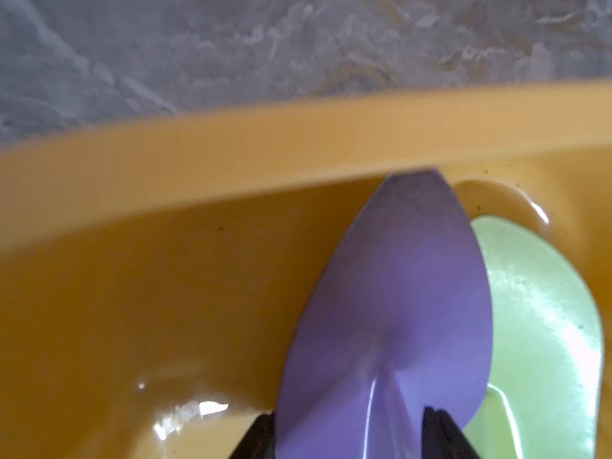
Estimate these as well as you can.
### What move in the gripper's own frame would carry the fingertips to the purple shovel at pixel <389, 351>? Round it. Write numbers in words.
one centimetre right, then two centimetres up, then zero centimetres forward

